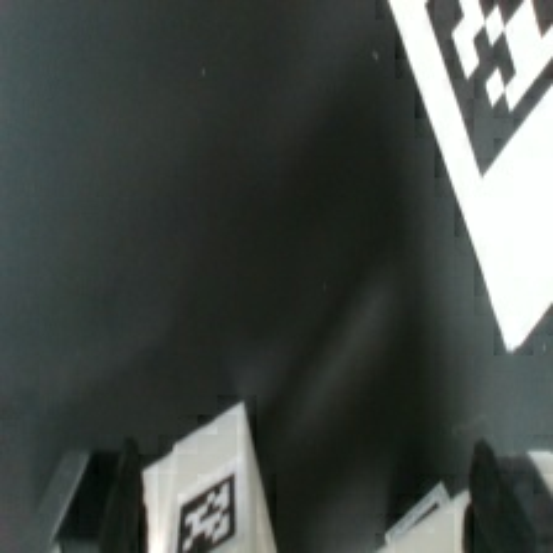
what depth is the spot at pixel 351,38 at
0.147m.
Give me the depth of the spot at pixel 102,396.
0.155m.
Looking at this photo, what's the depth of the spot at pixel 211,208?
0.150m.
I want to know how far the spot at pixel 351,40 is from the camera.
0.147m.
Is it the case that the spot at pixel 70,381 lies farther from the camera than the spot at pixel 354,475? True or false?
False.
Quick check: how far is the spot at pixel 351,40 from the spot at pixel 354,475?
0.106m.
